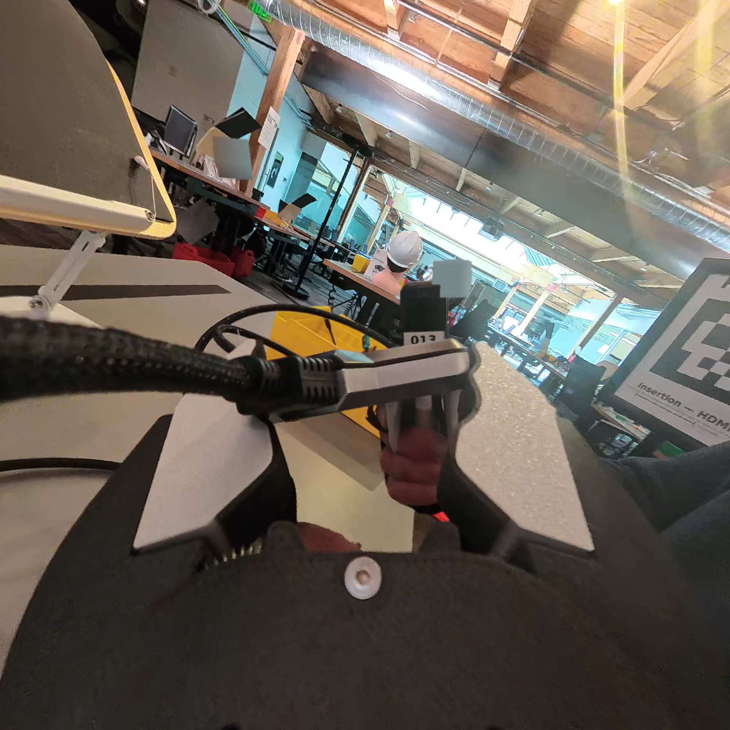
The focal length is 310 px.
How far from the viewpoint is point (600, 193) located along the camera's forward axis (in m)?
3.560

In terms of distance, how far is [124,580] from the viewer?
0.052 meters

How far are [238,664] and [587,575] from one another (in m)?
0.056

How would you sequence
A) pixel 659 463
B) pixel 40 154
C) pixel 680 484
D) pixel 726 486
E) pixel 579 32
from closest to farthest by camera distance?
pixel 40 154, pixel 726 486, pixel 680 484, pixel 659 463, pixel 579 32

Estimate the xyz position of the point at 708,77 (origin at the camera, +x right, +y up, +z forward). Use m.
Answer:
(2.854, 2.387, 2.542)

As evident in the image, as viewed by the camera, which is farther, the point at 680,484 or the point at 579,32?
the point at 579,32

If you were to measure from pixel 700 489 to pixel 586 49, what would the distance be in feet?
14.021

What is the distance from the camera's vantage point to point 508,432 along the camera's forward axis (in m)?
0.080

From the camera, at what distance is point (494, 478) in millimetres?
68

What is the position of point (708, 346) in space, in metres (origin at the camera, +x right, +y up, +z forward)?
(0.581, 0.031, 0.518)

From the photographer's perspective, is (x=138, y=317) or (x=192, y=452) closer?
(x=192, y=452)

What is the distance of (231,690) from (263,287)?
3970 millimetres

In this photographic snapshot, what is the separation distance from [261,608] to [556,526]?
0.180 ft

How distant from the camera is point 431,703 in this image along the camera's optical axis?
1.48 inches

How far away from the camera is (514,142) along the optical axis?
327.9cm

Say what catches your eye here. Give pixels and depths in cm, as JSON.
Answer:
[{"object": "switch", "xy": [403, 373], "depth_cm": 10.1}]

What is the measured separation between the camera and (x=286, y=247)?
4335 millimetres

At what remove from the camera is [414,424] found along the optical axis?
23.1 centimetres
